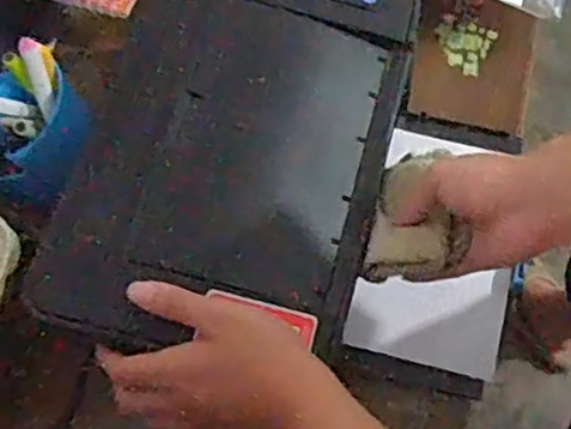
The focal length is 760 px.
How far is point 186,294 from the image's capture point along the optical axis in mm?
504

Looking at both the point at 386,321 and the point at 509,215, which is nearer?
the point at 509,215

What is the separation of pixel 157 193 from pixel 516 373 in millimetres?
336

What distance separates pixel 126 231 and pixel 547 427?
0.376m

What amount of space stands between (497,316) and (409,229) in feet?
0.524

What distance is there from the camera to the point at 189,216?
0.561 metres

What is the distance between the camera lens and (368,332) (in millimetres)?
659

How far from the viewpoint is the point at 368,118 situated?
585mm

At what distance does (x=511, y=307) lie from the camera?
65.3 centimetres

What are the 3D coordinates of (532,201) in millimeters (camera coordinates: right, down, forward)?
(154, -8, 467)

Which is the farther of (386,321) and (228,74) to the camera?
(386,321)

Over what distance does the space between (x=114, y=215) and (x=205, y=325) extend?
0.128 meters

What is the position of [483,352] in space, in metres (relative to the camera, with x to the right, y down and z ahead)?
(0.169, 0.118, 0.649)

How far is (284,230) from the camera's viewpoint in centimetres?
55.8

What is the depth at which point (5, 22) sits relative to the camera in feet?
2.414

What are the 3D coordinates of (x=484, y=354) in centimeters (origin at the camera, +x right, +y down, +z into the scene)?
(17.0, 11.9, 65.0)

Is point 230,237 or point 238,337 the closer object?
point 238,337

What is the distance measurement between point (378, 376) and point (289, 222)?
0.179 meters

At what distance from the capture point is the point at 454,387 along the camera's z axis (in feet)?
2.124

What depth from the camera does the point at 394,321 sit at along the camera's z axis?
65.9 cm

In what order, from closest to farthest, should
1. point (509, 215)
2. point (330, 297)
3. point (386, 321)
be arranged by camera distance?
point (509, 215)
point (330, 297)
point (386, 321)

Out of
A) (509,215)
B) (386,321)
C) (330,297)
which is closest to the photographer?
(509,215)
